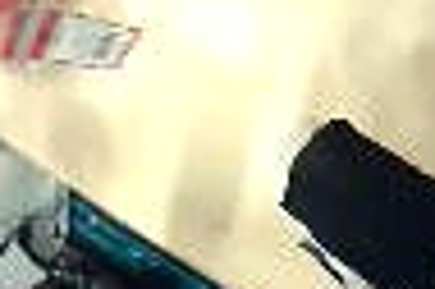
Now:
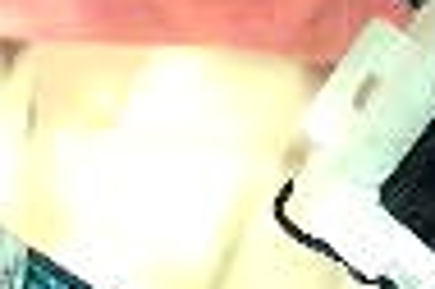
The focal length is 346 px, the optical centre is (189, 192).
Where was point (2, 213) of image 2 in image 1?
[41, 154]
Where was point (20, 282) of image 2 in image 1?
[64, 220]
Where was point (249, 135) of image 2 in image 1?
[282, 44]
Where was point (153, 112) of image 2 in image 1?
[172, 27]
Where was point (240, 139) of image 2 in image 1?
[271, 51]
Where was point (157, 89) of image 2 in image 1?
[175, 1]
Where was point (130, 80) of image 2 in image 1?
out of view
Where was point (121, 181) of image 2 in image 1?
[144, 109]
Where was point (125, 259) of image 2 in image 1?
[154, 194]
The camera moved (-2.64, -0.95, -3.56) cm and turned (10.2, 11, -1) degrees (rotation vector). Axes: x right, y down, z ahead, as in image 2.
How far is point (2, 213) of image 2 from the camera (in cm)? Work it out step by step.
Same point in image 1: (41, 154)
Lens distortion: too large to triangulate
Depth ≈ 37.5 cm
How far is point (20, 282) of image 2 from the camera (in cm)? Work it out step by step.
Same point in image 1: (64, 220)
Lens distortion: too large to triangulate
Depth ≈ 44.1 cm
